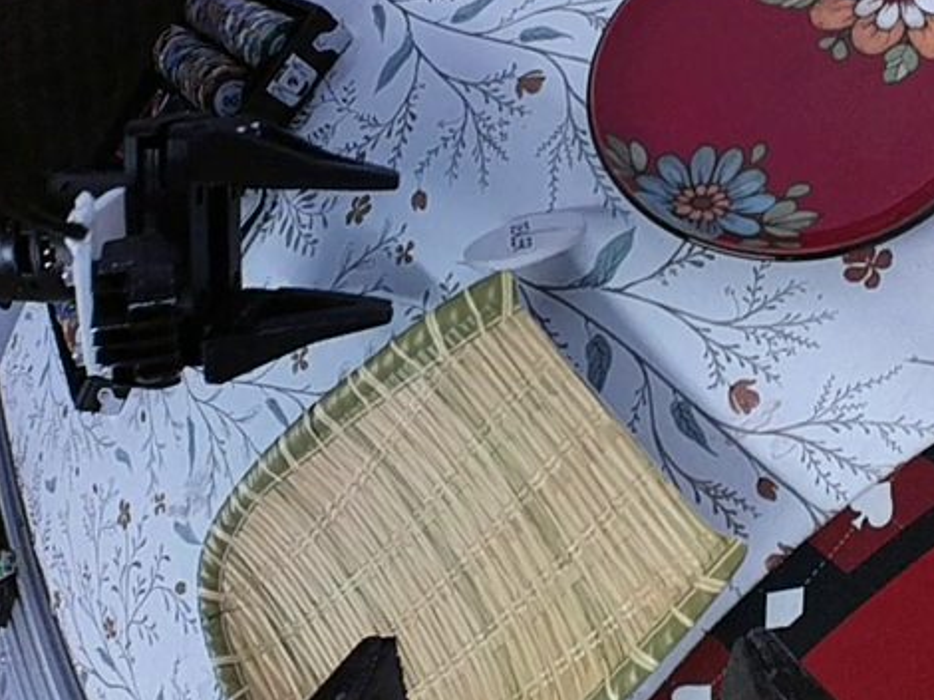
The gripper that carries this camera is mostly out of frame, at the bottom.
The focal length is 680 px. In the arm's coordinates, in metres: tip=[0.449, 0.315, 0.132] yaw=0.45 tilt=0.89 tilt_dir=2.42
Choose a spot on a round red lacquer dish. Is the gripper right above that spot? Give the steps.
Round red lacquer dish: at (797, 94)
Where the gripper would land: (708, 616)
Offset right in the picture ≈ 0.048 m
Offset up in the picture ≈ 0.172 m
Picture right, in the arm's axes = (cos(yaw), sin(yaw)) = (cos(0.45), sin(0.45)) = (0.900, 0.435)
Picture up, in the arm's axes = (-sin(yaw), cos(yaw)) = (-0.435, 0.900)
Move = offset right · picture right + offset up · picture up = 0.048 · (0.900, 0.435) + 0.172 · (-0.435, 0.900) = (-0.032, 0.176) m
New position = tip + move = (0.449, 0.315) + (-0.032, 0.176) = (0.417, 0.491) m
Length of the move = √((-0.032)² + 0.176²) = 0.179 m
Lined up (within 0.02 m)? 0.179 ≥ 0.02, so no
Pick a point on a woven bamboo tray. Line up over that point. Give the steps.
Woven bamboo tray: at (458, 504)
Where the gripper would land: (708, 616)
Offset right in the picture ≈ -0.090 m
Offset up in the picture ≈ 0.039 m
Picture right, in the arm's axes = (cos(yaw), sin(yaw)) = (cos(0.45), sin(0.45)) = (0.900, 0.435)
Picture up, in the arm's axes = (-sin(yaw), cos(yaw)) = (-0.435, 0.900)
Move = offset right · picture right + offset up · picture up = -0.090 · (0.900, 0.435) + 0.039 · (-0.435, 0.900) = (-0.098, -0.004) m
New position = tip + move = (0.449, 0.315) + (-0.098, -0.004) = (0.351, 0.311) m
Length of the move = √((-0.098)² + (-0.004)²) = 0.098 m
Lined up before moving (within 0.02 m)? 0.098 ≥ 0.02, so no
